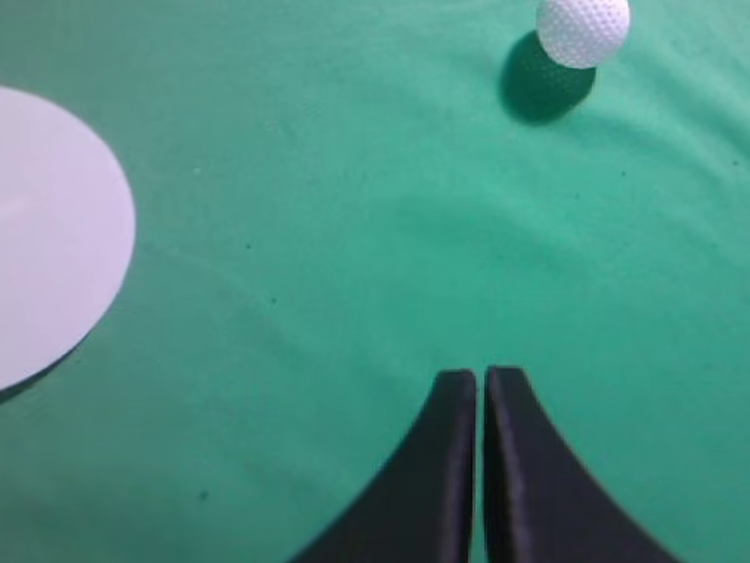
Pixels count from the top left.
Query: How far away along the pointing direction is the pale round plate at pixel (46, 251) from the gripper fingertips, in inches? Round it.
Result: 6 in
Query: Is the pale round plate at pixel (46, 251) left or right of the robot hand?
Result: Left
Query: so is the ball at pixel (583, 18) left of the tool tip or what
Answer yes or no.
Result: No
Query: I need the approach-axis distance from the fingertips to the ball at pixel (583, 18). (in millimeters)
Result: 208 mm
